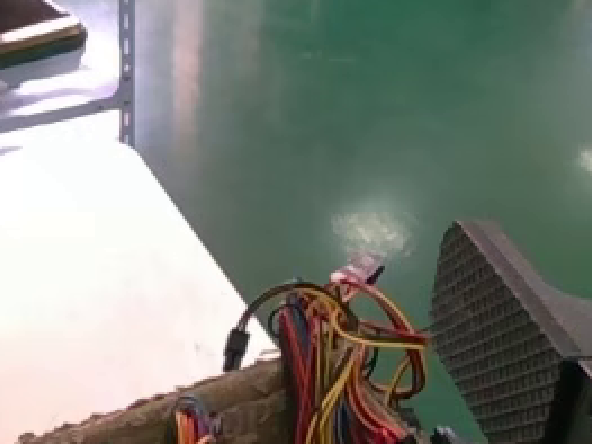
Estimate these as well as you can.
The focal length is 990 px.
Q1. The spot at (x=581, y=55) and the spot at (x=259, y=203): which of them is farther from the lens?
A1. The spot at (x=581, y=55) lies farther out.

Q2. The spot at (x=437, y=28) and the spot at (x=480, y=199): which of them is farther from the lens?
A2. The spot at (x=437, y=28) lies farther out.

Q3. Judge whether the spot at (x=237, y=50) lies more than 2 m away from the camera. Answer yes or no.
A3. Yes

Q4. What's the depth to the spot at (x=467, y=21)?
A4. Roughly 2.94 m.

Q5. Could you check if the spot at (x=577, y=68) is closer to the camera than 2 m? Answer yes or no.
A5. No

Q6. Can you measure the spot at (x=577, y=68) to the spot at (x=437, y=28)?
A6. About 0.37 m apart.

